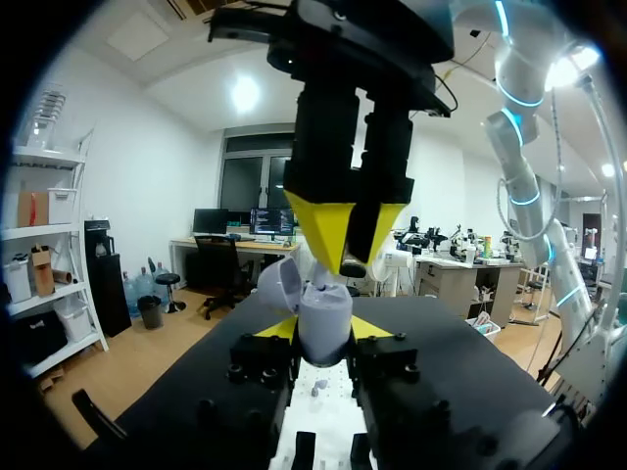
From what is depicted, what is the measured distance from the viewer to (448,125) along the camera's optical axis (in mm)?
2179

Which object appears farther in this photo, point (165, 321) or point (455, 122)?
point (455, 122)

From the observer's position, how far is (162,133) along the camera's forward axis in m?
1.720

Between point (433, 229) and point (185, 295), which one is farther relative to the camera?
point (185, 295)

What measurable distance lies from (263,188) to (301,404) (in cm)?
308.7

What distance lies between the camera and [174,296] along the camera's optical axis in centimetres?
214.2

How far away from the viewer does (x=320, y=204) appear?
7.3 cm

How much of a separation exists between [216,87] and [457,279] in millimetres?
3009

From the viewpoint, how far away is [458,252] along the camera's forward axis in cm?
190.0

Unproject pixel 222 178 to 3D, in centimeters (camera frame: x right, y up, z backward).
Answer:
(-164.3, 100.2, -301.2)

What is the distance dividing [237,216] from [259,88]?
195.0 centimetres

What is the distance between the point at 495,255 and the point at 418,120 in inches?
77.45

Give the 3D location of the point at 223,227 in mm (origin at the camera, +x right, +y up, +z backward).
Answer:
(-1335, 160, -2563)

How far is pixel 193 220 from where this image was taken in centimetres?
269.0

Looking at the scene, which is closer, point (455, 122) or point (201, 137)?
point (455, 122)

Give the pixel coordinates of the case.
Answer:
(321,306)

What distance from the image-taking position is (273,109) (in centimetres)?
227.5

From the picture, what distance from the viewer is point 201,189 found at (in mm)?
2771
